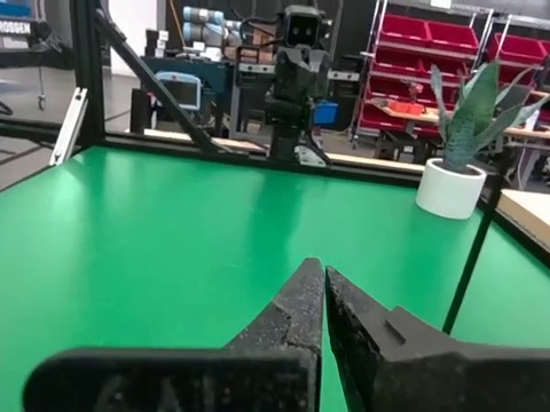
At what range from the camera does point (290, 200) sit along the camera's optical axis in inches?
22.14

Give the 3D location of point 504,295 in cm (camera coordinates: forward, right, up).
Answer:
(39.9, 25.1, -9.8)

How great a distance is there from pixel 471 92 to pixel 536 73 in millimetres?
3743

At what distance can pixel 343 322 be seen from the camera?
0.266ft

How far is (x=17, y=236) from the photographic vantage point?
38.3cm

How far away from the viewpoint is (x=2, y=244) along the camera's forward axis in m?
0.365

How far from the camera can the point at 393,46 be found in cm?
341.5

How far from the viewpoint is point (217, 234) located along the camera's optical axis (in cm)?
44.4

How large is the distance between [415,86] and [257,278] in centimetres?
341.4

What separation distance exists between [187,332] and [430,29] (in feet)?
12.752

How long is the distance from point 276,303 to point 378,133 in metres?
3.526

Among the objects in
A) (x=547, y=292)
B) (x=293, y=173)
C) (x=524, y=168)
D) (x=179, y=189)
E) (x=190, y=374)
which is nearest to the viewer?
(x=190, y=374)

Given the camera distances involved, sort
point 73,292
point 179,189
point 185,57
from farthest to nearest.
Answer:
point 185,57, point 179,189, point 73,292

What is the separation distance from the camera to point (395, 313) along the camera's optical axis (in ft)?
0.233

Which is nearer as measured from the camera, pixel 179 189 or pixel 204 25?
pixel 179 189

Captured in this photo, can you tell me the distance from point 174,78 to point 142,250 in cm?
212.7

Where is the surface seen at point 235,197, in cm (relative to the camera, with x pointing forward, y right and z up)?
(54.5, -5.7, 1.2)

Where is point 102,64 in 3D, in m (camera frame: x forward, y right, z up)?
(0.642, -0.297, 0.243)

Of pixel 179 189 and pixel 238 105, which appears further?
pixel 238 105

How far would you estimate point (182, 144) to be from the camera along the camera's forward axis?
69.9 cm

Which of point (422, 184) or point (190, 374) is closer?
point (190, 374)

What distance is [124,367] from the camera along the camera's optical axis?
3.7 centimetres

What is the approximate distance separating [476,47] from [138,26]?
324.8cm
